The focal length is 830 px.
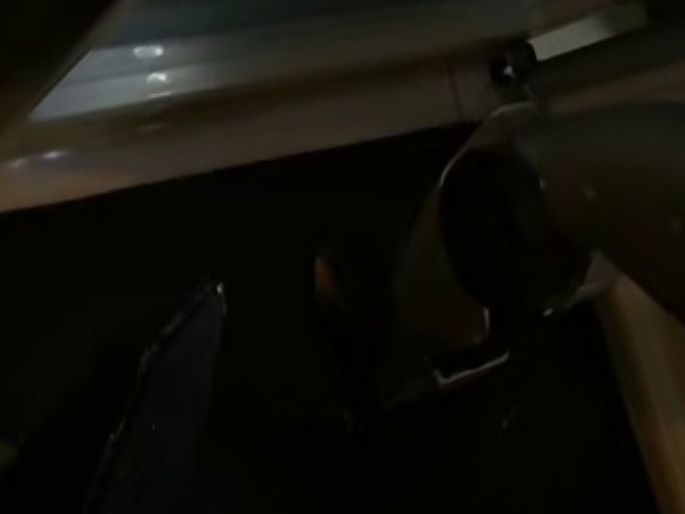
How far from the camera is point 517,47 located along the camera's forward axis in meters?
0.69

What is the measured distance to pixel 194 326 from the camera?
0.10m

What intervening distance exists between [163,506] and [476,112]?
2.138 feet

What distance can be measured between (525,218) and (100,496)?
32.6 centimetres

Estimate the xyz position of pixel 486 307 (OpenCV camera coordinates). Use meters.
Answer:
(0.078, 0.027, 0.441)

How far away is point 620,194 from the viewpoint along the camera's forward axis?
317 millimetres

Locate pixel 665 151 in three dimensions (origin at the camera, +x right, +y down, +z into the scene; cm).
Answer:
(12.1, -4.0, 30.1)

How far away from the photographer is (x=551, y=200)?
0.36 metres

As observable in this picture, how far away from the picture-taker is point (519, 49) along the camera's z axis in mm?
692

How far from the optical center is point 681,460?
0.69 m

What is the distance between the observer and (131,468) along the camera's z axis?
81mm

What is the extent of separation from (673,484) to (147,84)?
0.55m

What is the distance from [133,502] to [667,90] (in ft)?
1.81

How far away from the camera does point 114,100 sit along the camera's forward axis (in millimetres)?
493

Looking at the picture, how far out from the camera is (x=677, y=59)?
1.762 ft

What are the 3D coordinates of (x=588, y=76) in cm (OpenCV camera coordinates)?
(18.9, -13.9, 61.9)

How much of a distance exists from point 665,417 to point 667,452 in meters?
0.04
